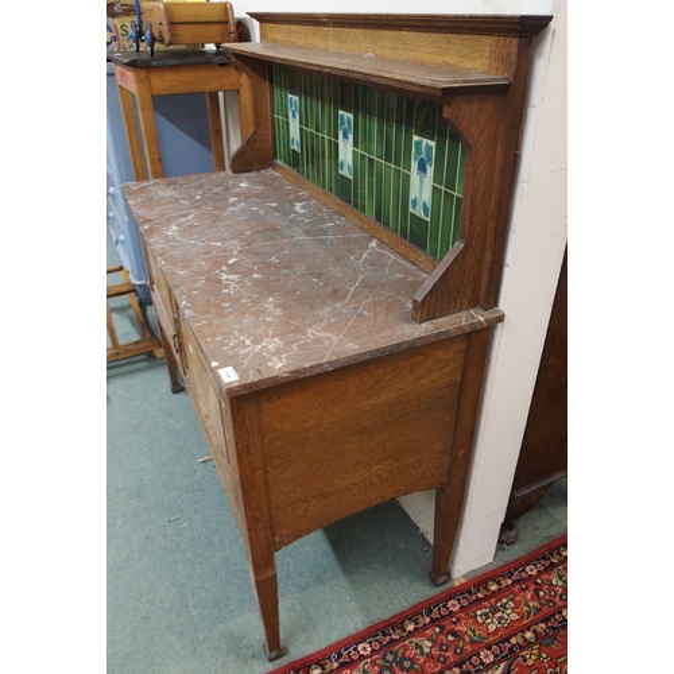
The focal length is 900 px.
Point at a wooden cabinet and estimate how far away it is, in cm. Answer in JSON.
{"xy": [340, 283], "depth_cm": 212.6}
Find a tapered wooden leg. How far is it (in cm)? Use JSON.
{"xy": [256, 518], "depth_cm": 200.7}
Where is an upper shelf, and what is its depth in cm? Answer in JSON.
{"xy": [378, 69], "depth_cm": 186.6}
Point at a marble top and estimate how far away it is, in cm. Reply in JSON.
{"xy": [281, 277], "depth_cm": 216.3}
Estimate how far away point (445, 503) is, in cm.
230.8
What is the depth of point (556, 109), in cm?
179.8
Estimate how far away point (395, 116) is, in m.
2.210
